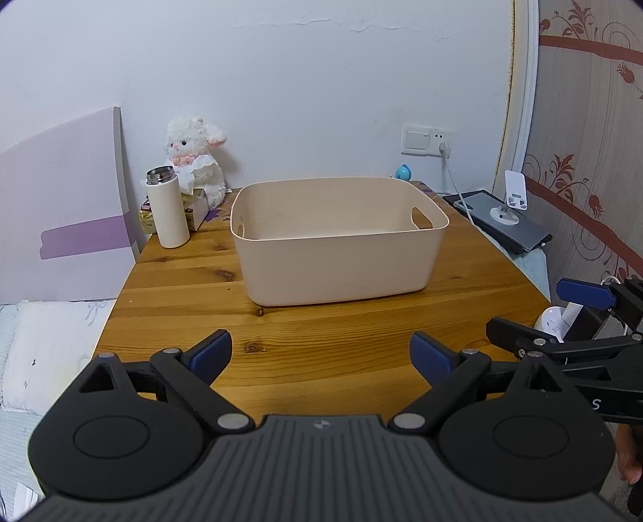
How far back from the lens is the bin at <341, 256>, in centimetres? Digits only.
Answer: 35.6
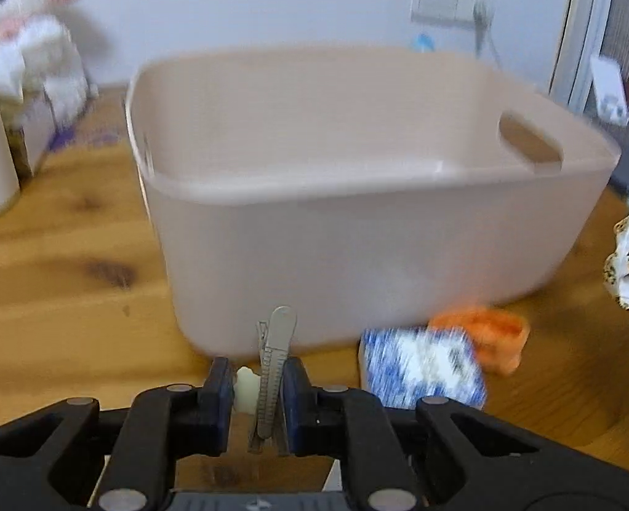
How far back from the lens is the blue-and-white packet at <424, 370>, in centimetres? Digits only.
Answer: 22.9
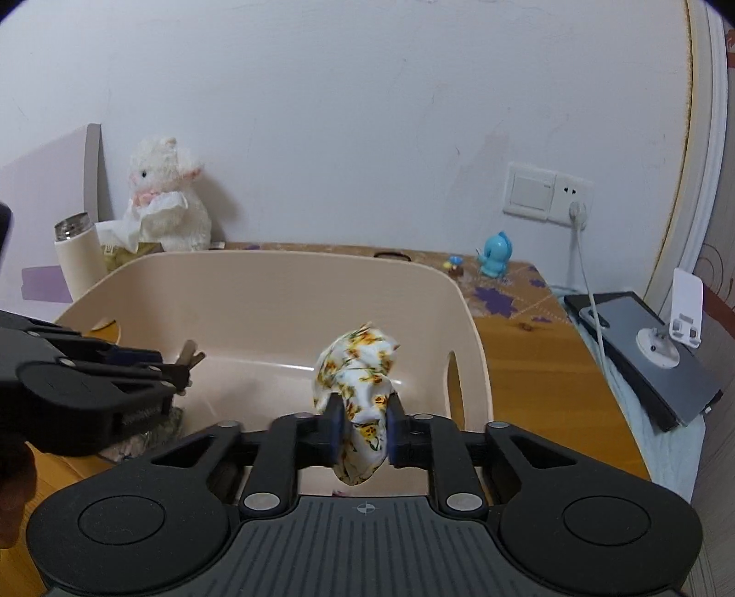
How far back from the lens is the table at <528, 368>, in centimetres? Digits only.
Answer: 34.0
